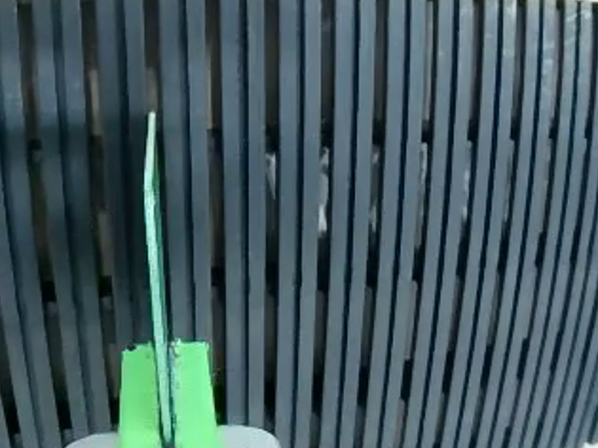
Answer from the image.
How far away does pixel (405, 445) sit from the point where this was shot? It's 9.1 in away.
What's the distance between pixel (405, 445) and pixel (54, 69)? About 6.6 in, straight-line.
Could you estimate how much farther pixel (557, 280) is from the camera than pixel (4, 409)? 1.8 in, approximately.
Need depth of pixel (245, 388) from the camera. 8.1 in from the camera.
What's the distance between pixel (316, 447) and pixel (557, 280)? Just about 4.0 in.
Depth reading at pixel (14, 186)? Roughly 6.5 in from the viewpoint.
